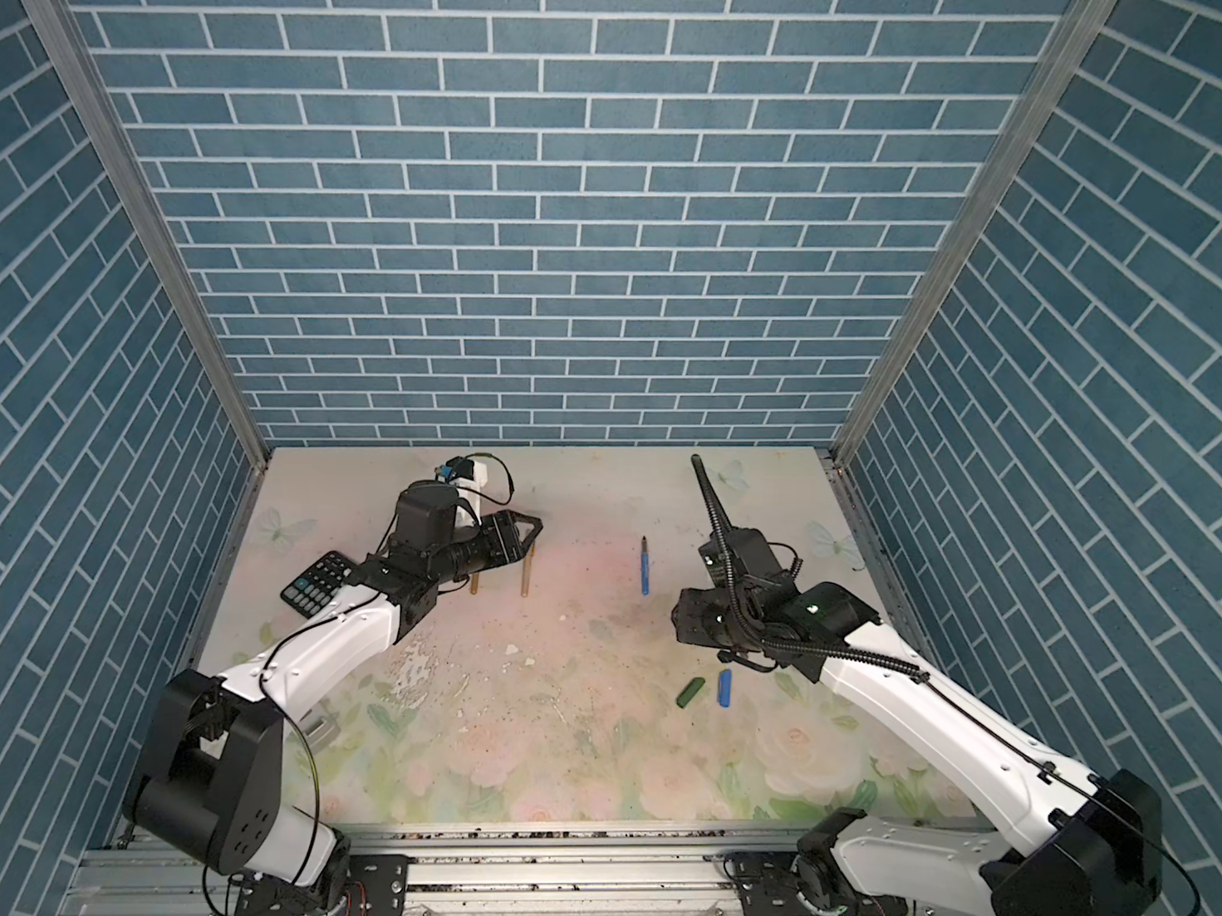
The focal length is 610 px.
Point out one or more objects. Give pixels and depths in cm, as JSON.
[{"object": "green pen cap", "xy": [694, 686], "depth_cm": 91.9}]
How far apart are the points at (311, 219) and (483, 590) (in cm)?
62.9
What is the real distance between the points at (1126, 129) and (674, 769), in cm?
93.1
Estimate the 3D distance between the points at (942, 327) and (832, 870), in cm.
82.8
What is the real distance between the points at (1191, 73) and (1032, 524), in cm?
49.8
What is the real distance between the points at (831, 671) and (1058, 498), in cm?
48.5
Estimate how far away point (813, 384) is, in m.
1.154
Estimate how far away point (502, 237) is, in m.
0.929
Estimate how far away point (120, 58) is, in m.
0.756
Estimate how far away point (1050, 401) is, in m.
0.781
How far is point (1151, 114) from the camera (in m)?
0.658
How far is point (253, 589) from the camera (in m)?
1.047
